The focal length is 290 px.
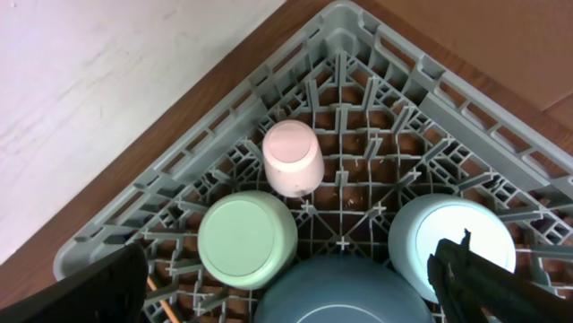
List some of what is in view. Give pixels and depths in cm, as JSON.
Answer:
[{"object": "dark blue plate", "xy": [345, 292], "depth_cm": 27.2}]

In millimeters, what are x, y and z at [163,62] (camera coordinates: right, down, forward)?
(-175, -142, 421)

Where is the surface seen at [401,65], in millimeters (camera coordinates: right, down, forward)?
(150, -120, 369)

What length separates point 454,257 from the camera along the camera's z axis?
0.263 feet

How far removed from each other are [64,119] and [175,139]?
0.150m

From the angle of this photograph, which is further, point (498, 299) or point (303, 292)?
point (303, 292)

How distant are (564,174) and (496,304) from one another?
1.109 feet

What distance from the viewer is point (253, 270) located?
305mm

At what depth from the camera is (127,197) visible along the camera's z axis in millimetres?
355

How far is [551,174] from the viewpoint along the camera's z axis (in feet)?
1.007

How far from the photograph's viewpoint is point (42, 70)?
317 mm

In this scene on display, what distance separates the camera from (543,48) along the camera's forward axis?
39.0cm

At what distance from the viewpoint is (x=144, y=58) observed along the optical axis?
1.296 feet

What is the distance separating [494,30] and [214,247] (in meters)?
0.471

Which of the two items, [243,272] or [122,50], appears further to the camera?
[122,50]

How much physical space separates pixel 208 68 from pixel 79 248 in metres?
0.322

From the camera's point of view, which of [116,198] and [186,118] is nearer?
[116,198]

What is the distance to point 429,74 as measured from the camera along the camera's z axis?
1.135 ft
